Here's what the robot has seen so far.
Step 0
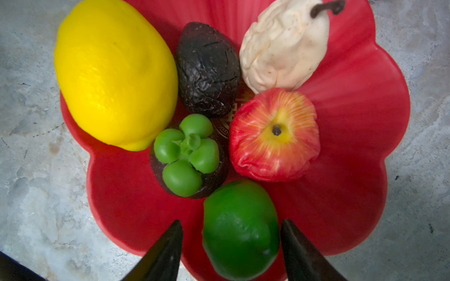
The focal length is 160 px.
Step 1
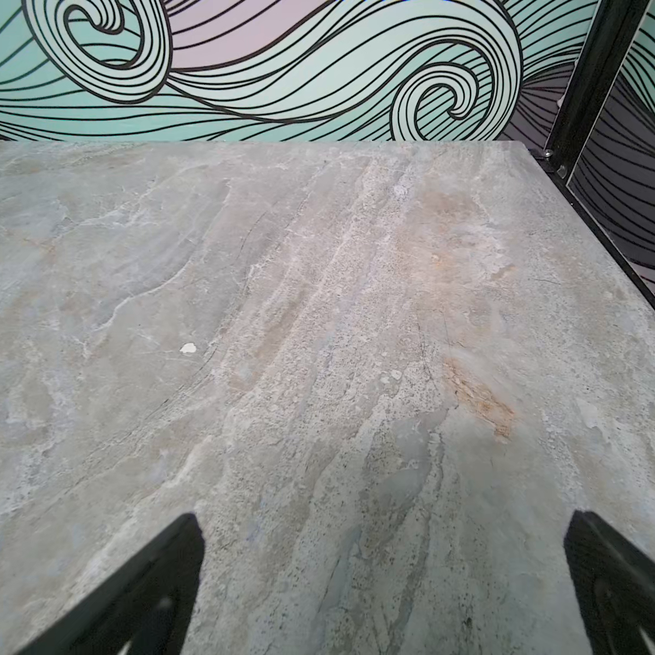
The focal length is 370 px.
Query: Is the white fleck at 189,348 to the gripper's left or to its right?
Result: Left
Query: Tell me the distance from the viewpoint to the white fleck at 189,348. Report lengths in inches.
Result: 8.5 inches
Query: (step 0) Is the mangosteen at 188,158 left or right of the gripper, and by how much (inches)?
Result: 1.0 inches left
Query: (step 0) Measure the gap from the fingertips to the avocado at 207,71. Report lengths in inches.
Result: 3.9 inches
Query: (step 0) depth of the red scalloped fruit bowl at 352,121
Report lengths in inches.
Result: 5.7 inches
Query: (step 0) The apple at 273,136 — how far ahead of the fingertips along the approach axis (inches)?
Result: 1.1 inches
